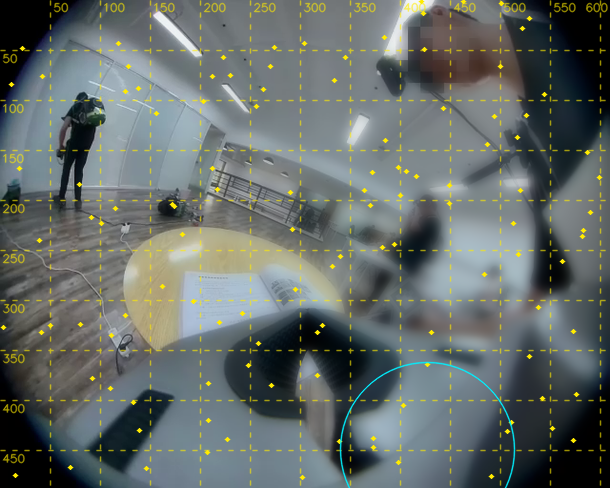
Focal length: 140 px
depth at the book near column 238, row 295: 0.9 ft
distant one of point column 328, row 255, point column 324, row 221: Point column 324, row 221
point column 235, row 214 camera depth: 12.0 ft
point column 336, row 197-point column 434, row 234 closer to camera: Point column 434, row 234
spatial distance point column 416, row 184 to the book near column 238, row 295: 20.3 ft
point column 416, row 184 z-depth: 14.1 ft
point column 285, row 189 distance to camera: 18.2 ft
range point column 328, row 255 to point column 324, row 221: 6.4 ft
